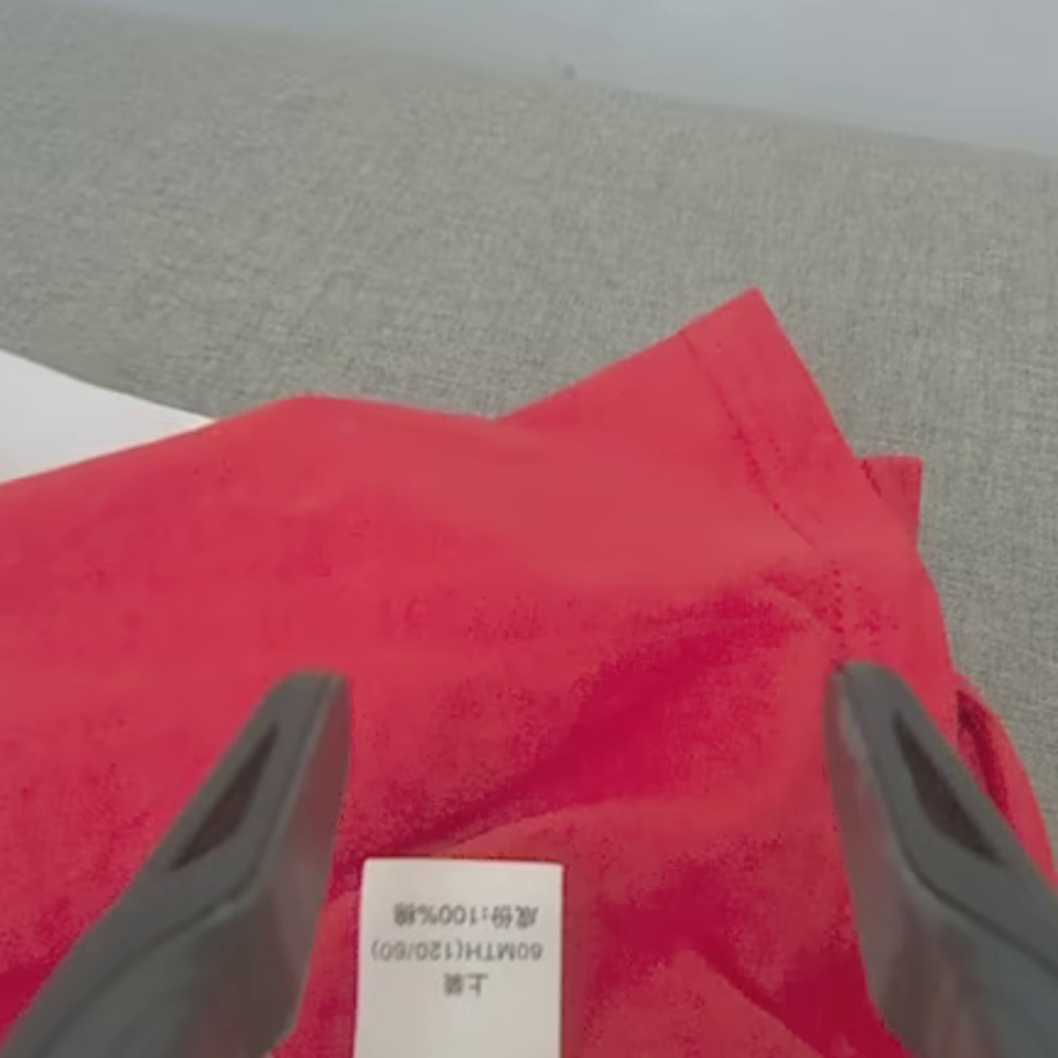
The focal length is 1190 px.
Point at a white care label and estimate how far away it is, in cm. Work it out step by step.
Position in the image: (457, 978)
Endpoints: (357, 989), (561, 994)
Size in pixels = √((561 - 357)² + (994 - 989)²) = 204 px
True size ≈ 2.6 cm
Depth = focal length × true size / size in pixels = 1190 × 2.6 / 204 = 15.2 cm
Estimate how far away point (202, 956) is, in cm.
7.8
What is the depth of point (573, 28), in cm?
45.0
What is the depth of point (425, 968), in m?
0.15
